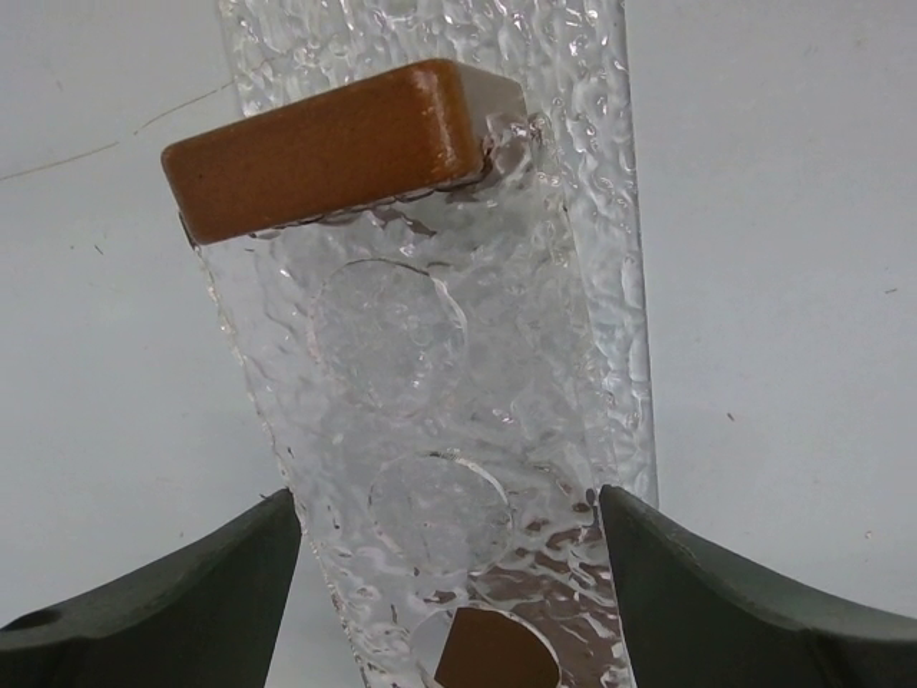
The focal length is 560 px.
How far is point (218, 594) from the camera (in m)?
0.063
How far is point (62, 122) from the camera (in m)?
0.153
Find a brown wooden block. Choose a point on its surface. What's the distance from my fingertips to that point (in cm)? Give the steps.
Where the fingertips would meet: pixel (456, 415), depth ~ 14.9 cm
Brown wooden block: pixel (399, 132), depth ~ 8.4 cm
Ahead = object depth - fingertip depth = 8.4 - 14.9 = -6.5 cm
Right of the fingertips ~ -0.8 cm
Down from the fingertips ~ -5.0 cm
Total distance = sqrt(ahead**2 + right**2 + down**2) = sqrt((-6.5)**2 + (-0.8)**2 + (-5.0)**2) = 8.2 cm
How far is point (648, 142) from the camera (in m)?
0.121
